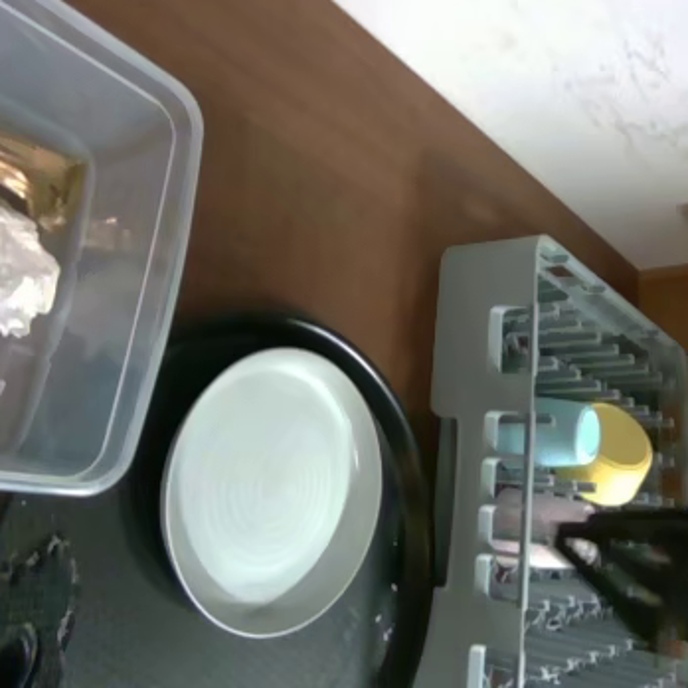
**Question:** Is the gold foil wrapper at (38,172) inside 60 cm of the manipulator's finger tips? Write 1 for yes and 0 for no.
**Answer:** 1

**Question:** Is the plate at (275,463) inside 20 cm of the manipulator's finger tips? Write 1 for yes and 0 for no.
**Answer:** 0

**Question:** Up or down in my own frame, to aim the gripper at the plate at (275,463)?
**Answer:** down

